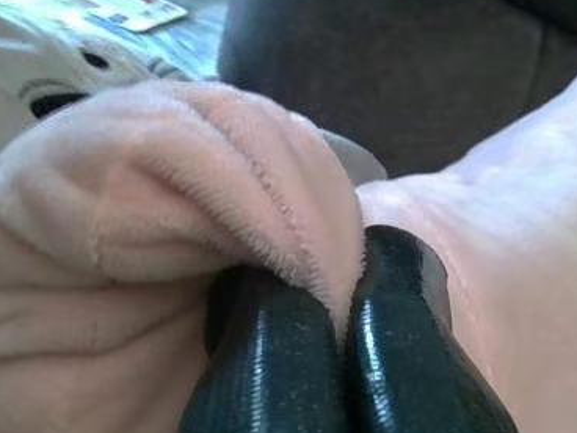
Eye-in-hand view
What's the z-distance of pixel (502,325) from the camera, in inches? 4.7 in.
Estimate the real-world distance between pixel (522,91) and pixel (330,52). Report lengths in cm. 16.2 cm.
